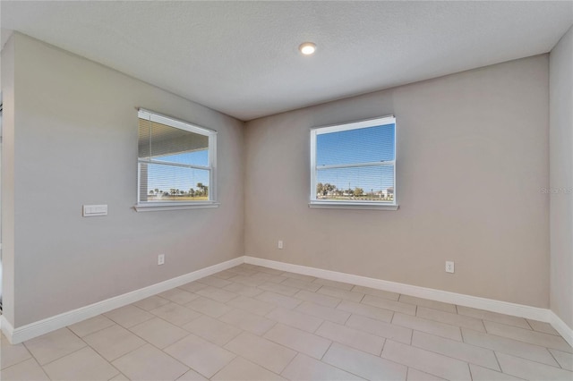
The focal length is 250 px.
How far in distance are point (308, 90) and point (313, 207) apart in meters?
1.56

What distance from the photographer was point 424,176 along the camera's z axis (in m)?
2.86

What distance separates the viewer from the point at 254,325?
2275 mm

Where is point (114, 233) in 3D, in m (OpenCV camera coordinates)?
(-1.77, 0.45, 2.60)

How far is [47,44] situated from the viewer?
7.16 ft

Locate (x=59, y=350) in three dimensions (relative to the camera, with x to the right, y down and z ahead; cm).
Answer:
(-171, 120, 191)

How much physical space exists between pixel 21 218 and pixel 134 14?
1.82 meters

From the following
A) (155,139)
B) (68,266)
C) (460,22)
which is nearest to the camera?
(460,22)

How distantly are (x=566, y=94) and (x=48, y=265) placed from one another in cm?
451

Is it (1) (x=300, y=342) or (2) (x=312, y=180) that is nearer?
(1) (x=300, y=342)

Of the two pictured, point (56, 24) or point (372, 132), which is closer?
point (56, 24)

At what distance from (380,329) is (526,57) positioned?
9.33 feet

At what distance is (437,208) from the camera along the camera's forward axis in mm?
2785

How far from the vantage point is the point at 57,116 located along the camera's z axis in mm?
2232

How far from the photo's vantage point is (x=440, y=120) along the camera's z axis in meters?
2.77

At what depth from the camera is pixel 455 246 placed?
2.69 metres

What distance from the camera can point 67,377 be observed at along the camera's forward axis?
162cm

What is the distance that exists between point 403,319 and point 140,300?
273cm

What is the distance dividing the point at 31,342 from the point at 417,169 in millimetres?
3894

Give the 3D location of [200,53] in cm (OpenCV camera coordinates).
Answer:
(-79, -125, 231)

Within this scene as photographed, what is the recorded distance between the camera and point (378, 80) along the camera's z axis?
2.86 metres

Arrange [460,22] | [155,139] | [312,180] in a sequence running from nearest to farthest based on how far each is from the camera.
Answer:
[460,22] → [155,139] → [312,180]

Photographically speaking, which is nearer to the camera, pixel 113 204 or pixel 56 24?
pixel 56 24
